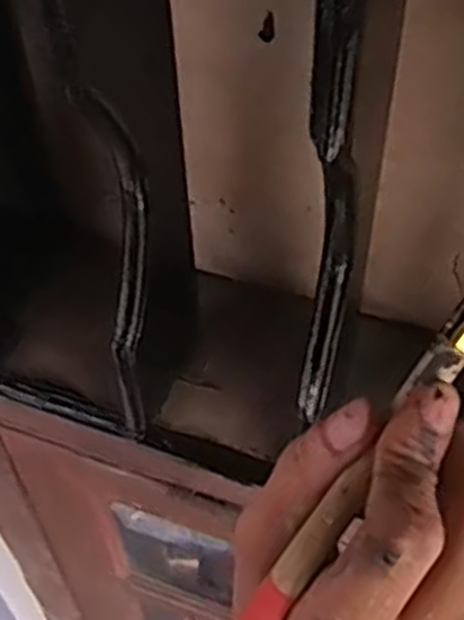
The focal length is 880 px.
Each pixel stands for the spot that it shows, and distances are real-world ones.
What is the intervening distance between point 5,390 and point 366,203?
0.262 m

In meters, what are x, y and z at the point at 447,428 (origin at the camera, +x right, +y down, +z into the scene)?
(0.056, 0.031, 0.231)

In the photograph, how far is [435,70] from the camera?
426mm

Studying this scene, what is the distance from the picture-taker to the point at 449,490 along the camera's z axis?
9.03 inches

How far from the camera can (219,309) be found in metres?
0.601

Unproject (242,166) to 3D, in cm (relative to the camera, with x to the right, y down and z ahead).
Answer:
(0.6, -8.3, 50.2)

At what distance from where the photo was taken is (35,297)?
54.4 cm

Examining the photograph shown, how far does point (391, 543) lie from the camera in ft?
0.696

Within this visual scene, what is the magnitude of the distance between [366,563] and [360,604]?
1.1cm

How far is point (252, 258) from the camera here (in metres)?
0.573

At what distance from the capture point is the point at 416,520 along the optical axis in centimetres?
21.3

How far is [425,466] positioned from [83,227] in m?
0.355

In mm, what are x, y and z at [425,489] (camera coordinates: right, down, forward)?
(49, 45, 223)

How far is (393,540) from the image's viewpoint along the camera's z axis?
0.212 meters

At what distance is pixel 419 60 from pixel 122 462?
0.294 meters

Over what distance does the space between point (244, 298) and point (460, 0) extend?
0.859 ft

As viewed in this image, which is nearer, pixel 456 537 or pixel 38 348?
pixel 456 537

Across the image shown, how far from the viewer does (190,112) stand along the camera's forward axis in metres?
0.474

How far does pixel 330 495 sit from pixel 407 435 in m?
0.028
